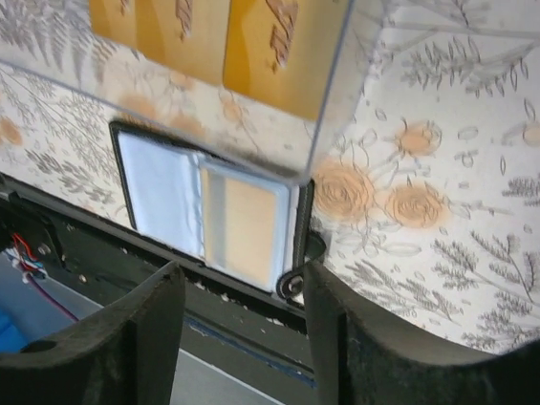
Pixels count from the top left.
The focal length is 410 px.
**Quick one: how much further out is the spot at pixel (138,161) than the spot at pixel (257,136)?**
It's 5.1 centimeters farther away.

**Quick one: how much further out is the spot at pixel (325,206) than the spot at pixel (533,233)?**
It's 4.9 centimeters farther away.

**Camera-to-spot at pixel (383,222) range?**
Its depth is about 23.9 centimeters.

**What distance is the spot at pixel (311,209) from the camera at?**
The depth is 25.8 centimeters.

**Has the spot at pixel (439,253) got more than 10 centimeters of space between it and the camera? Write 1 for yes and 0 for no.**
1

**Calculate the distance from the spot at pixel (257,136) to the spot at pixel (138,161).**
10.3 centimeters

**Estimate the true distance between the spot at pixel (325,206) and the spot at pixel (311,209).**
I get 1.0 centimeters.

